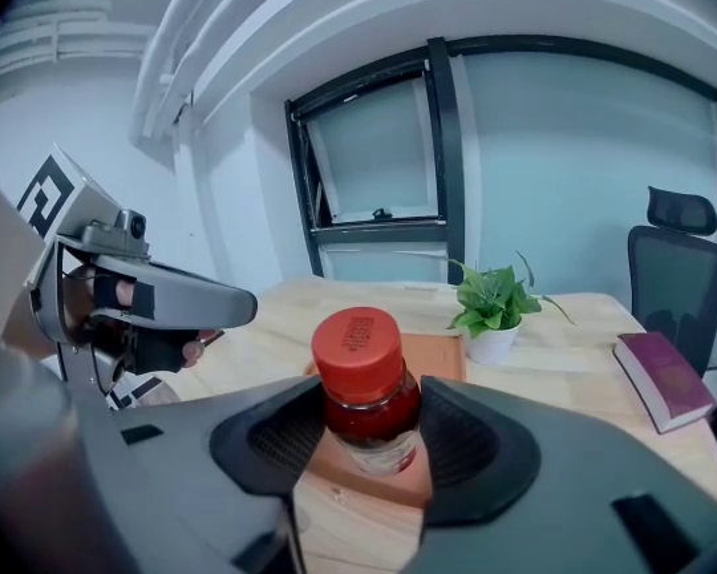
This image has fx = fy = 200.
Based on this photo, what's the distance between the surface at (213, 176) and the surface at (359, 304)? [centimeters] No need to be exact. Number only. 155
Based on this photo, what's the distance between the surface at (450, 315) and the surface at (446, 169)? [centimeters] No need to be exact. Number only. 62
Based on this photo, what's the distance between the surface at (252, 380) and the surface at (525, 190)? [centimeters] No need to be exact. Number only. 118
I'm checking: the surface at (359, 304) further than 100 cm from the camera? Nope.
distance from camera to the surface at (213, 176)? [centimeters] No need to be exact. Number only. 124
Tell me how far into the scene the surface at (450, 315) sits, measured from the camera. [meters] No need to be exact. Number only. 0.52
